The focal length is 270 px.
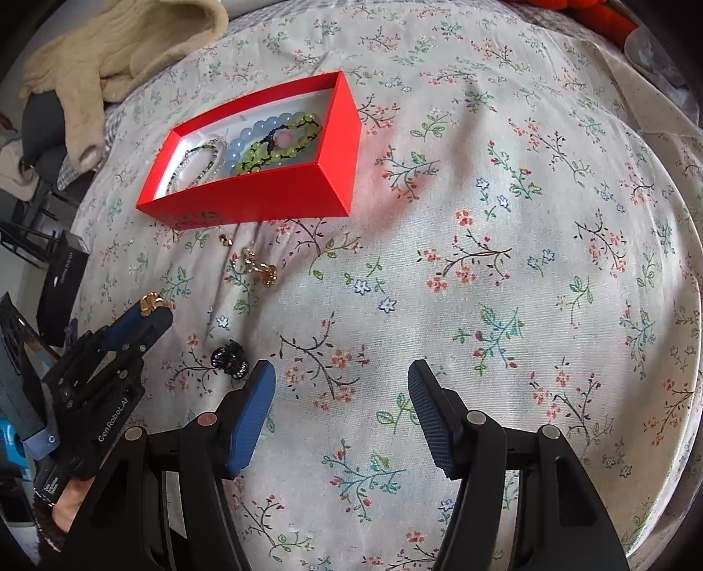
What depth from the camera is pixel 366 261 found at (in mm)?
156

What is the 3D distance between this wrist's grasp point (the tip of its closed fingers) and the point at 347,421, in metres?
0.032

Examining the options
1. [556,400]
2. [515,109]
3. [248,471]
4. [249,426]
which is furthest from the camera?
[515,109]

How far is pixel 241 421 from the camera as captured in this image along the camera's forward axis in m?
0.076

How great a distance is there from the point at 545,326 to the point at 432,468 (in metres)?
0.104

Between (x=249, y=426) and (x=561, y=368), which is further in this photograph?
(x=561, y=368)

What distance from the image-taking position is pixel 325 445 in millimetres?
134

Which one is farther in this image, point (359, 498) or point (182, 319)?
point (182, 319)

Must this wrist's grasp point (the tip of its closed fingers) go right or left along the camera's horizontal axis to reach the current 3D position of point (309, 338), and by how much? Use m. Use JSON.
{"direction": "left", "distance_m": 0.021}

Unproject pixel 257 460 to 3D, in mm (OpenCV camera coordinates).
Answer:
(-53, 100, 138)

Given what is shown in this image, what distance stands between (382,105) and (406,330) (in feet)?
0.621

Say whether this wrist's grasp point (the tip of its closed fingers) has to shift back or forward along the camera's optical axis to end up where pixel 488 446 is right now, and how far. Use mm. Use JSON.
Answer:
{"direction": "back", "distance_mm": 69}

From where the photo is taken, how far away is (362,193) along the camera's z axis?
17.6cm

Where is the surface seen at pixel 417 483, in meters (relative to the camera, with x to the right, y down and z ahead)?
(0.041, 0.104, 0.119)

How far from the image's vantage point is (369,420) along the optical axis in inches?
5.30

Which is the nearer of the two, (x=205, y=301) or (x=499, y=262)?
(x=499, y=262)

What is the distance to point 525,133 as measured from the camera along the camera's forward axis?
0.154 meters

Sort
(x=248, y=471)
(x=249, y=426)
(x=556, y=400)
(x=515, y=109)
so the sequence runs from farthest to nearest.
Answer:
(x=515, y=109) > (x=248, y=471) > (x=556, y=400) > (x=249, y=426)

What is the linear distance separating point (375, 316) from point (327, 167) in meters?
0.086

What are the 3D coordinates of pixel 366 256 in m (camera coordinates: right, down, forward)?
(0.013, -0.024, 0.156)

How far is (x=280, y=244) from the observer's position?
0.592 feet

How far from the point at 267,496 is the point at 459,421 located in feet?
0.438

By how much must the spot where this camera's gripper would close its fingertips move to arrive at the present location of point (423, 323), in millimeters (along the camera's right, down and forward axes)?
(44, -22, 18)

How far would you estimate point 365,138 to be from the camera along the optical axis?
18.7 cm

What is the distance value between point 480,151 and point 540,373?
0.500 feet

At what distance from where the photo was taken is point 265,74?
28.5 cm
